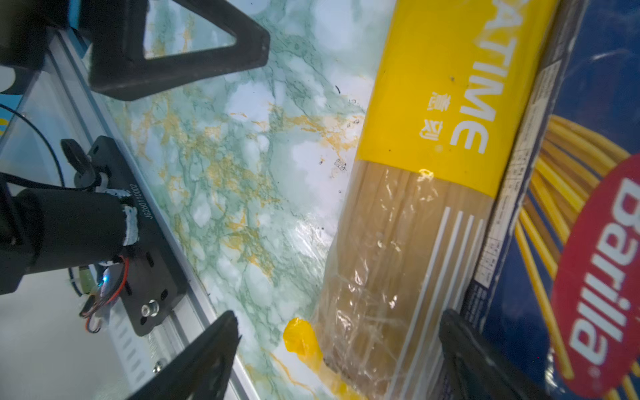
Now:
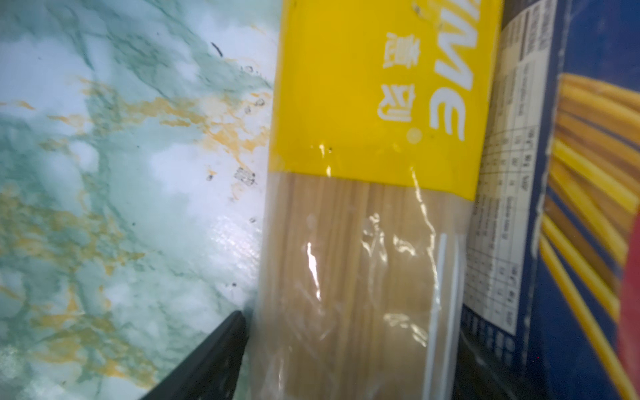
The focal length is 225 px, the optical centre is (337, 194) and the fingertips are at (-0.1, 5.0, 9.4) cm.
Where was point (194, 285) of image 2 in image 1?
[301, 223]
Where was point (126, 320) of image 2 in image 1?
[264, 234]
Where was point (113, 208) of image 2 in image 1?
[270, 172]
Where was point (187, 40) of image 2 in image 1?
[323, 84]
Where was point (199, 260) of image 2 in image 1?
[306, 209]
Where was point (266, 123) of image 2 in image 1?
[358, 134]
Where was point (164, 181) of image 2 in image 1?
[297, 161]
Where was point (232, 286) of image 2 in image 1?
[321, 229]
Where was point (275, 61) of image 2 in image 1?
[369, 99]
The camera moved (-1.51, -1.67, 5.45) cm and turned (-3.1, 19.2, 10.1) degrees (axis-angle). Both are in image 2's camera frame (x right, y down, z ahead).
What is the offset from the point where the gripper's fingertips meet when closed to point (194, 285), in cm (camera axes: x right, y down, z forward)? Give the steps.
Same point in image 1: (301, 223)
Lens distortion: small
With the camera's turn undone = (301, 223) rotated by (3.1, -19.2, -10.1) degrees = (222, 227)
Parallax in y = 227 − 285 = -58 px
Pixels from centre = 227 − 194 = 33 px
Depth = (focal length × move down − pixels from centre × move ahead) / parallax = (225 × (-1.67) − 33 × 5.45) / (-58) = (-375.75 − 179.85) / (-58) = -555.6 / (-58) = 9.6 cm
Right of the camera ≈ -6.2 cm
Down from the camera ≈ 3.7 cm
Offset = (right, down, depth) − fingertips = (-6.2, 3.7, 9.6) − (-0.1, 5.0, 9.4) = (-6.1, -1.3, 0.2) cm
Between the fingers? no
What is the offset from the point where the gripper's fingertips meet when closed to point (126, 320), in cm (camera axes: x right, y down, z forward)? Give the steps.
Same point in image 1: (264, 234)
Lens distortion: small
With the camera's turn undone = (264, 234) rotated by (3.1, -19.2, -10.1) degrees = (178, 249)
Parallax in y = 249 − 320 = -71 px
Pixels from centre = 249 − 194 = 55 px
Depth = (focal length × move down − pixels from centre × move ahead) / parallax = (225 × (-1.67) − 55 × 5.45) / (-71) = (-375.75 − 299.75) / (-71) = -675.5 / (-71) = 9.5 cm
Right of the camera ≈ -9.1 cm
Down from the camera ≈ 5.0 cm
Offset = (right, down, depth) − fingertips = (-9.1, 5.0, 9.5) − (-0.1, 5.0, 9.4) = (-9.0, 0.0, 0.1) cm
Between the fingers? no
